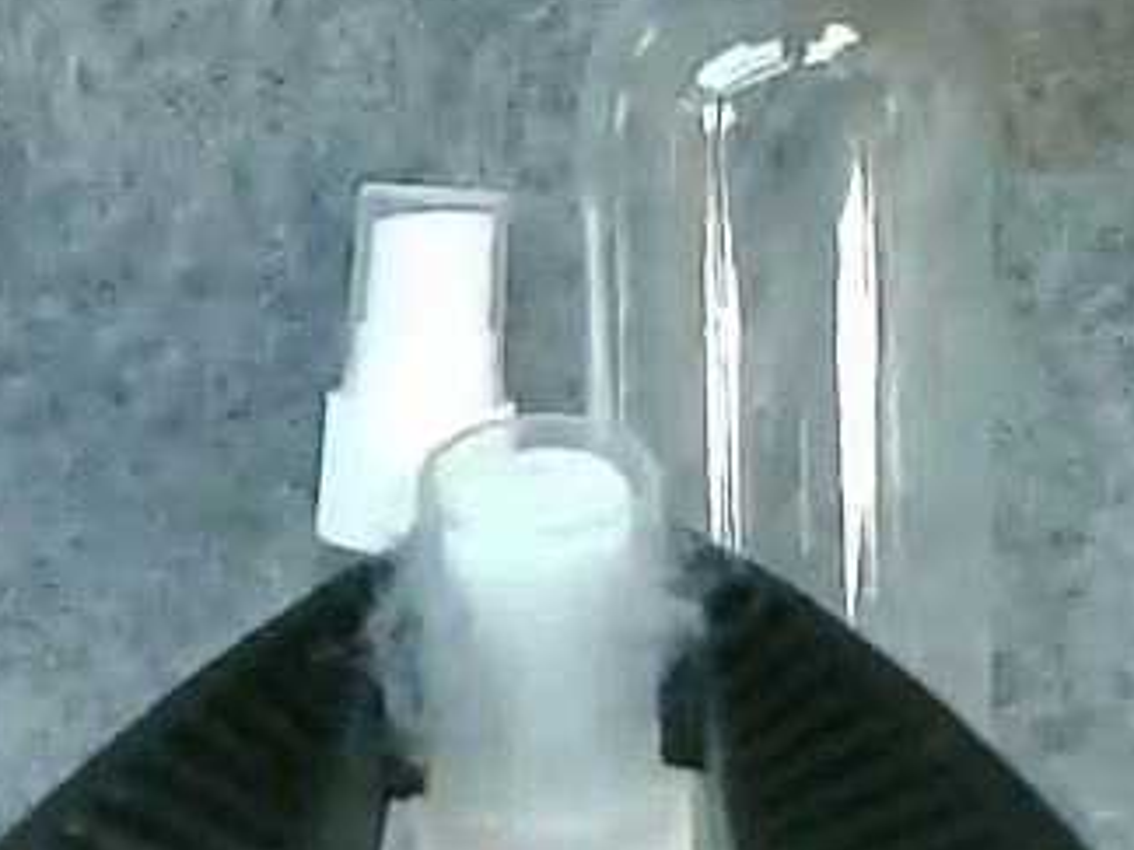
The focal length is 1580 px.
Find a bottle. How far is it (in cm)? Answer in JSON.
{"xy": [789, 117], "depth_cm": 18.0}
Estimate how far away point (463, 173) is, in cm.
18.6
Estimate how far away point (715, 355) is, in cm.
18.5
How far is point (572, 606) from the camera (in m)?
0.118
